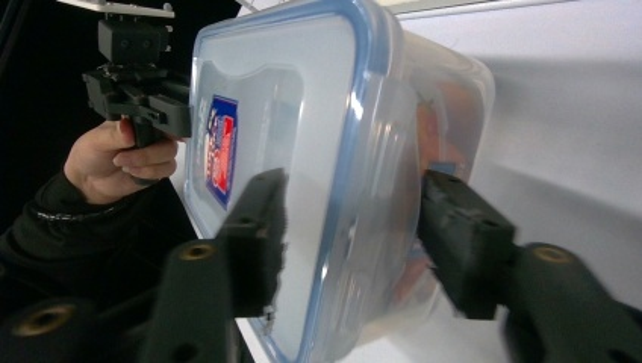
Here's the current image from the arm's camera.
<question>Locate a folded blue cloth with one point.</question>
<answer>I'd need a view that shows the folded blue cloth, and this one doesn't.</answer>
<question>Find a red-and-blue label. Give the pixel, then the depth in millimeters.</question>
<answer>(220, 152), 188mm</answer>
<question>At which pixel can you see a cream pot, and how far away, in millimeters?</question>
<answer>I can't tell, because I don't see any cream pot.</answer>
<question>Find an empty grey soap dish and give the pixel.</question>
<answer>I can't see the empty grey soap dish here.</answer>
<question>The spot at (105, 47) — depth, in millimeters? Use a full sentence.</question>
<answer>Along the camera's viewing axis, the spot at (105, 47) is 278mm out.</answer>
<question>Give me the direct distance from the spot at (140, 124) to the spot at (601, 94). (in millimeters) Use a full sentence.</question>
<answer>As the crow flies, the spot at (140, 124) to the spot at (601, 94) is 312mm.</answer>
